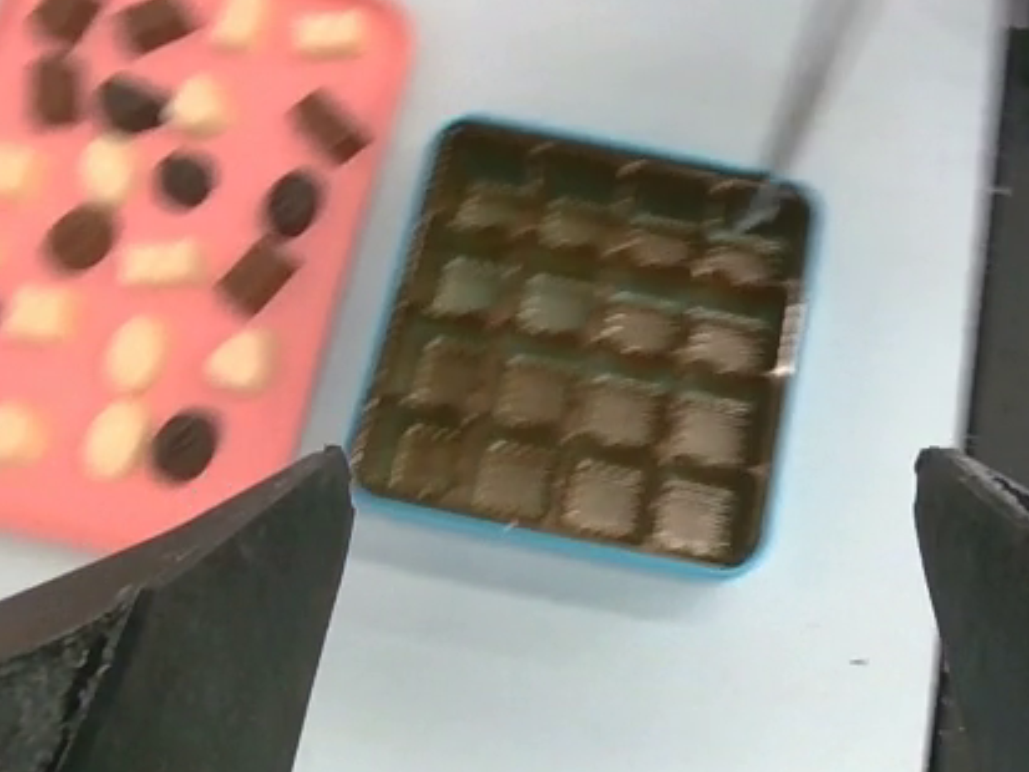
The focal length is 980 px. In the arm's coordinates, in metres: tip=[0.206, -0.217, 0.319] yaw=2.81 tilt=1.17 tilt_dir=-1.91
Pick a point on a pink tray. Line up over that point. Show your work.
Pink tray: pixel (46, 496)
Going straight down, the gripper lands at: (627, 587)
Error right in the picture ≈ -0.269 m
Error up in the picture ≈ 0.040 m
Picture right, in the arm's axes = (cos(yaw), sin(yaw)) = (cos(2.81), sin(2.81)) = (-0.946, 0.326)
Picture up, in the arm's axes = (-sin(yaw), cos(yaw)) = (-0.326, -0.946)
Move = error right × picture right + error up × picture up = -0.269 × (-0.946, 0.326) + 0.040 × (-0.326, -0.946) = (0.241, -0.126) m
New position = tip + move = (0.206, -0.217) + (0.241, -0.126) = (0.447, -0.343) m
Distance to move = √(0.241² + (-0.126)²) = 0.272 m
Lined up already (within 0.02 m)? 0.272 ≥ 0.02, so no
